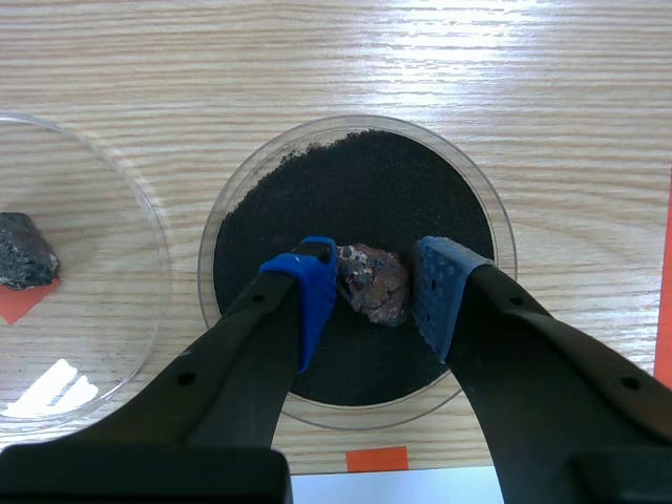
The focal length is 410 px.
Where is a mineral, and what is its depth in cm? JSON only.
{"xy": [375, 285], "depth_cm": 13.9}
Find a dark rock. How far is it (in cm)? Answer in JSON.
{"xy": [24, 253], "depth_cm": 10.8}
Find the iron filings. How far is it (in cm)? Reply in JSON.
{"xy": [348, 193], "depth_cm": 12.5}
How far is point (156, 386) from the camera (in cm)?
7.5
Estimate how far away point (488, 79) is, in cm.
12.5
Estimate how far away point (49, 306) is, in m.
0.127
